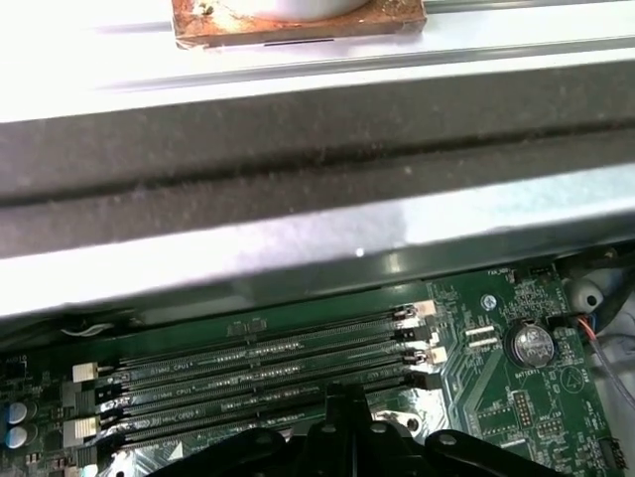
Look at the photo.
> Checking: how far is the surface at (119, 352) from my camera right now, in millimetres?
171 millimetres
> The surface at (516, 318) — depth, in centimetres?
19.5 centimetres
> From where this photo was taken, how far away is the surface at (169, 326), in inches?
7.0 inches
